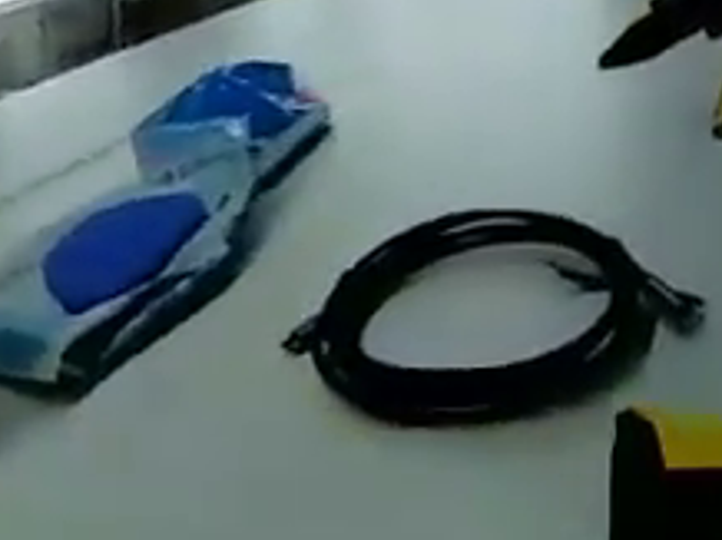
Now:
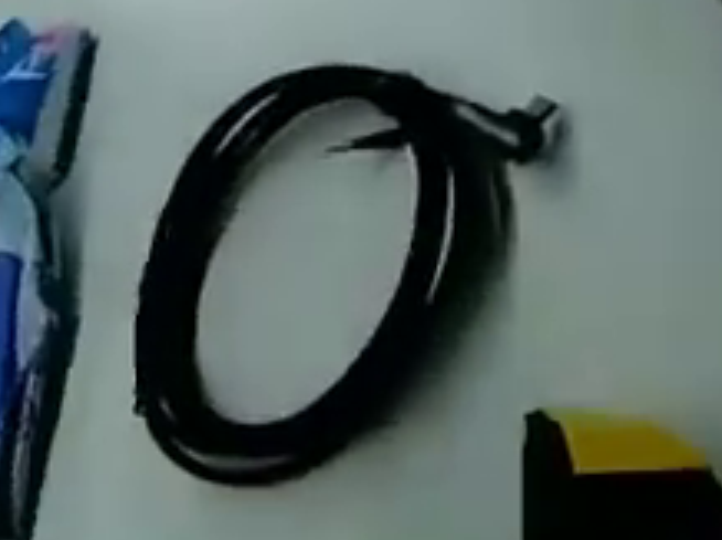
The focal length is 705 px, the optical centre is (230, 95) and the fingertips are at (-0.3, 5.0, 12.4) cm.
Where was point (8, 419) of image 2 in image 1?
[137, 297]
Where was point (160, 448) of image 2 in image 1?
[312, 365]
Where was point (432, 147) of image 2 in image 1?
[619, 295]
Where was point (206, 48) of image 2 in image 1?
[462, 175]
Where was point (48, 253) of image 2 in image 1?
[242, 218]
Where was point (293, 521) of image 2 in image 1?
[401, 455]
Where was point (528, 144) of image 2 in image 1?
[682, 309]
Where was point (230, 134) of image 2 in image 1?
[461, 227]
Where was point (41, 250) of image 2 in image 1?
[241, 212]
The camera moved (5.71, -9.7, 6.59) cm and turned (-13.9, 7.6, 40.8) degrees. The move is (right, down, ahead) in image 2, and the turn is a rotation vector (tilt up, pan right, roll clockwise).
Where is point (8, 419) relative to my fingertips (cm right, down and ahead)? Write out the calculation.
In image 1: (137, 297)
Lens distortion: too large to triangulate
Depth: about 26.6 cm
Right of the camera: about -9.4 cm
Down from the camera: about 13.7 cm
From the fingertips = (right, down, depth) - fingertips = (-9.4, 13.7, 26.6) - (-0.3, 5.0, 12.4) = (-9.1, 8.7, 14.2) cm
Would the fingertips close on that exact spot? no
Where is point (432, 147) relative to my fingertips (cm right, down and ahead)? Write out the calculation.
In image 1: (619, 295)
Lens distortion: too large to triangulate
Depth: about 16.9 cm
Right of the camera: about 5.0 cm
Down from the camera: about 1.3 cm
From the fingertips = (right, down, depth) - fingertips = (5.0, 1.3, 16.9) - (-0.3, 5.0, 12.4) = (5.3, -3.7, 4.5) cm
Would the fingertips close on that exact spot? no
